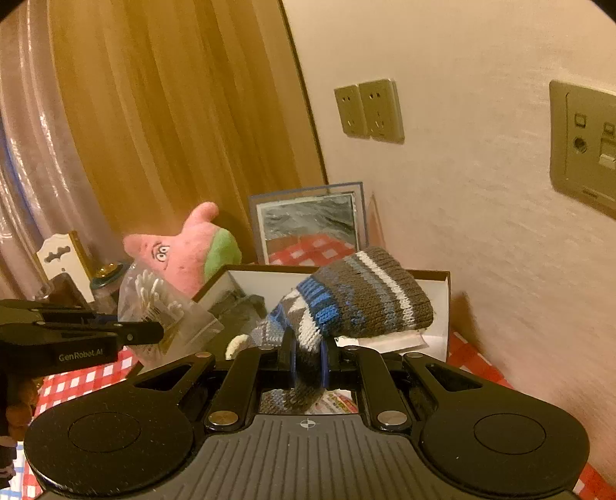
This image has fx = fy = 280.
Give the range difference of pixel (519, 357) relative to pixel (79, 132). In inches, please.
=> -5.5 inches
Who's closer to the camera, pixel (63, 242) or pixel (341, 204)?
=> pixel (341, 204)
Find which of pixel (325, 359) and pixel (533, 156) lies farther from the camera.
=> pixel (533, 156)
